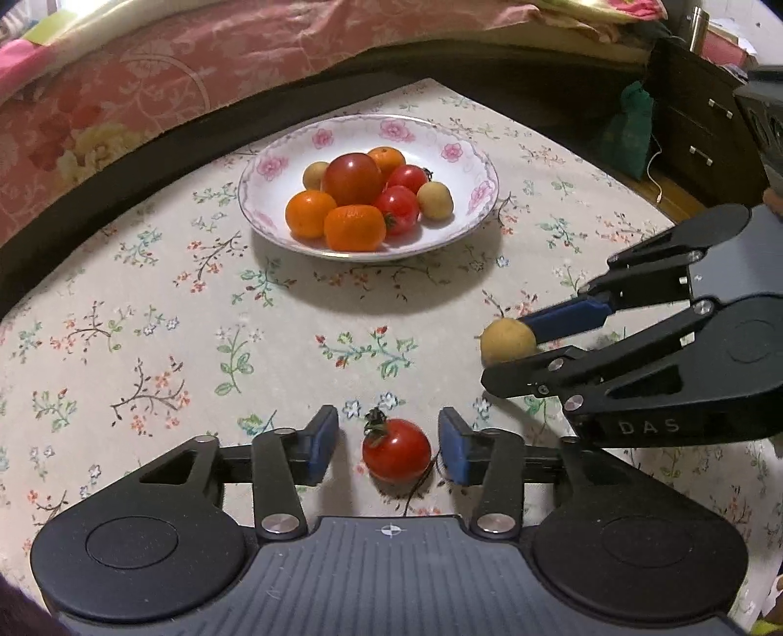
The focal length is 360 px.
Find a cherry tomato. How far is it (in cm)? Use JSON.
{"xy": [396, 456], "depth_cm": 14.0}
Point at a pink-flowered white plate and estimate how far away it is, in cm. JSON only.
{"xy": [440, 146], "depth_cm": 27.1}
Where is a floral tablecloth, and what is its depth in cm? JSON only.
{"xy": [146, 304], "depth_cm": 20.9}
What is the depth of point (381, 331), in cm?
20.2
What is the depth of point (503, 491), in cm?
7.0
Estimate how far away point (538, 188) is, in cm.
28.1
